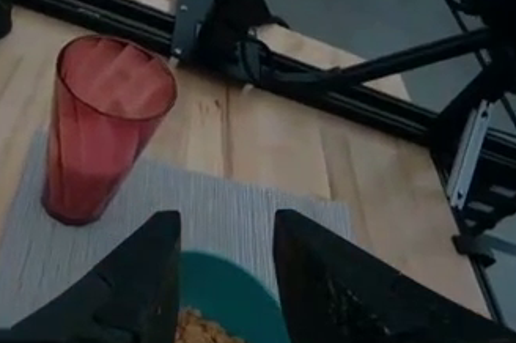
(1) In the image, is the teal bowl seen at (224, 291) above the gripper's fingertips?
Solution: No.
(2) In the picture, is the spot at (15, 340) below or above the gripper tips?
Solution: Below.
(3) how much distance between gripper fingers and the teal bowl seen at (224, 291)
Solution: About 326 mm.
